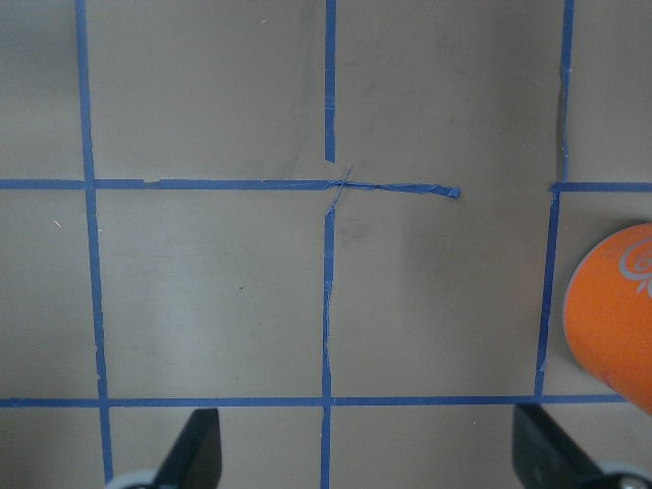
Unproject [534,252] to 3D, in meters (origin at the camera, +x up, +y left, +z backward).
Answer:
(-0.006, -0.223, -0.510)

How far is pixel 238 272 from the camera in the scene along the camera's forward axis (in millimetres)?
503

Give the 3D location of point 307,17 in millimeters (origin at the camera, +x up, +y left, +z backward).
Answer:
(224, 20, -463)

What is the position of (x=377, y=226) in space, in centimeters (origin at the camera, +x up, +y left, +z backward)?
(2.1, -5.3, -50.0)

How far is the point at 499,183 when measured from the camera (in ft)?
1.629

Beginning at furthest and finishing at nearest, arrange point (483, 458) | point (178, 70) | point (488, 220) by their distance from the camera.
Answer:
point (483, 458) > point (488, 220) > point (178, 70)

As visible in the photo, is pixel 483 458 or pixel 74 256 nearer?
pixel 74 256

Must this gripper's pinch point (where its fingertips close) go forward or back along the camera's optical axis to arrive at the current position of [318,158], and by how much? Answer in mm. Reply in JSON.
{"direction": "forward", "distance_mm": 326}

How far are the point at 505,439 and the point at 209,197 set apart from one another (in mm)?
432

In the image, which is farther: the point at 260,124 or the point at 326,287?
the point at 326,287

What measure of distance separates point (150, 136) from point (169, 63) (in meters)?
0.073

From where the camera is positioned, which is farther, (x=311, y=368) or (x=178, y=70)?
(x=311, y=368)

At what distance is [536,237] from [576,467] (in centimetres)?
43.5

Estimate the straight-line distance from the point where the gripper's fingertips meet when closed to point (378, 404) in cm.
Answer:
39.6

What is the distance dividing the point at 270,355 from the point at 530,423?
0.412 m

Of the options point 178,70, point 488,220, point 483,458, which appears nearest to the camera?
point 178,70

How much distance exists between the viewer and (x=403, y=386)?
0.531 meters

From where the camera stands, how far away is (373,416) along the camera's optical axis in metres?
0.536

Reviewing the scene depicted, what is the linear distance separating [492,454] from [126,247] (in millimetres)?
473

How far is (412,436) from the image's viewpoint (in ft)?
1.779

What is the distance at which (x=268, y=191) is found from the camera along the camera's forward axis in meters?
0.490

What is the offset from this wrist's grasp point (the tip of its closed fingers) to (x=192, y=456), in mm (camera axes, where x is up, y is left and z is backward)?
(5, 46, 43)

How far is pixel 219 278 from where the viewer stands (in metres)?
0.504

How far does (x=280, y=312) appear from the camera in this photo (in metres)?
0.512

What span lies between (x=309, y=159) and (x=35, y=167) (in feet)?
0.911

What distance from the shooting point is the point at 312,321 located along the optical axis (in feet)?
1.691

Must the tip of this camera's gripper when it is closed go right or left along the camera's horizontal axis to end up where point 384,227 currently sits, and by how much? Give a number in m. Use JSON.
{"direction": "right", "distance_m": 0.048}
